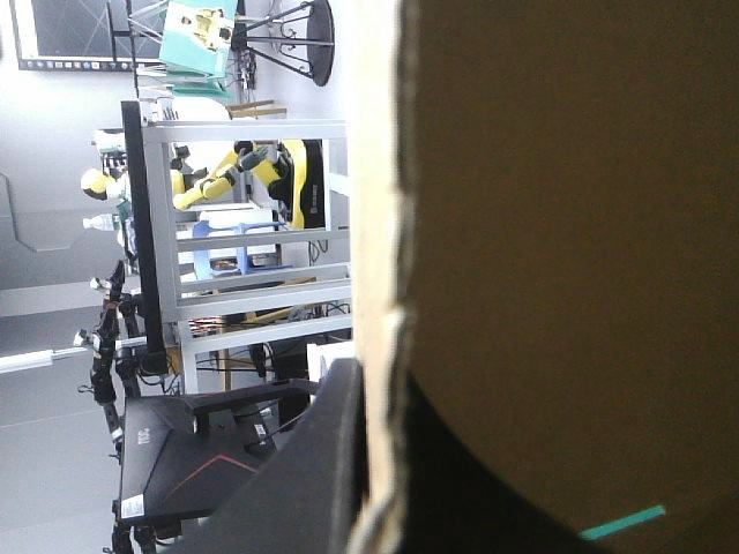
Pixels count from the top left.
1 in — is the spot at (343, 461) closer than that to the camera?
1: No
2: Yes

1

i need the depth for the spot at (295, 529)
1: 1.5 in
2: 0.9 in
3: 2.4 in

3

Depth estimate for the spot at (505, 529), please.
1: 2.4 in
2: 1.3 in
3: 4.4 in

1

What's the depth to the spot at (325, 492)?
1: 1.4 in
2: 0.7 in
3: 2.8 in

3

Give me the range from the camera to the spot at (300, 478).
1: 1.6 in
2: 2.9 in

2

Guess how far the spot at (308, 432) is from the lens.
1: 3.4 in
2: 1.6 in
3: 2.3 in
4: 4.9 in

1

